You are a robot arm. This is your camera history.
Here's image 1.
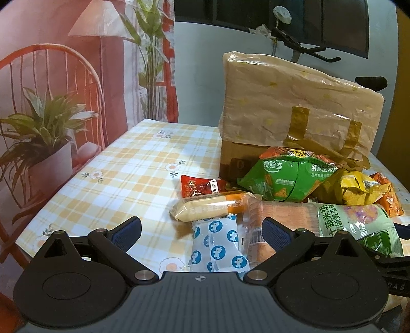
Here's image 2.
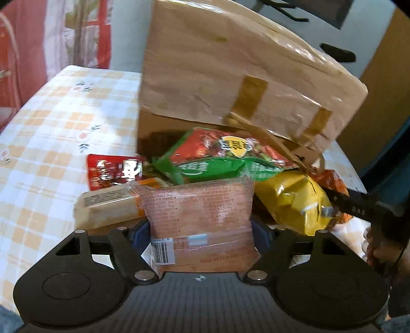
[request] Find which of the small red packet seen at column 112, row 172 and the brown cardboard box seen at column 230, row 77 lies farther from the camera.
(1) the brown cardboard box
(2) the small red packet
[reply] 2
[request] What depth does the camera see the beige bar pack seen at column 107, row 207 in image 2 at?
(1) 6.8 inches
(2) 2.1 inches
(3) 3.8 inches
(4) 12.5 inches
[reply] 1
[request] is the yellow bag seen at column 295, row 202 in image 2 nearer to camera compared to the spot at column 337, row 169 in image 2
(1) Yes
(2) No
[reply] 1
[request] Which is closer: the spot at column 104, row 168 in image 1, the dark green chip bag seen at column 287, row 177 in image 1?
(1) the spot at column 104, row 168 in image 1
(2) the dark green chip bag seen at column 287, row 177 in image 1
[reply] 2
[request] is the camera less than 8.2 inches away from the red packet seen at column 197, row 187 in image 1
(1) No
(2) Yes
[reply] 1
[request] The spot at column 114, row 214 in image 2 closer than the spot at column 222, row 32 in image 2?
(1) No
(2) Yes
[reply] 1
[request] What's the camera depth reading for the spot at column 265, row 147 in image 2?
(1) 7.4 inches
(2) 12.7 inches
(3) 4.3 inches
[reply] 1
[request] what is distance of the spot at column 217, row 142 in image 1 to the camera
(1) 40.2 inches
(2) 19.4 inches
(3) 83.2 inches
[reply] 2
